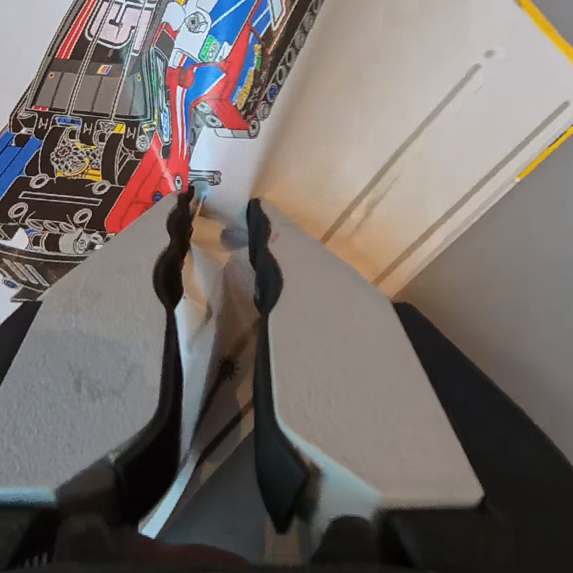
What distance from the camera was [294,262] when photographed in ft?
0.35

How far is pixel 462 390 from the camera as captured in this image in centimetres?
8.3

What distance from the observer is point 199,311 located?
5.48 inches

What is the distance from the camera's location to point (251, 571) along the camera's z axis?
2.17 inches

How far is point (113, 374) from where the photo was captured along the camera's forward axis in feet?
0.26
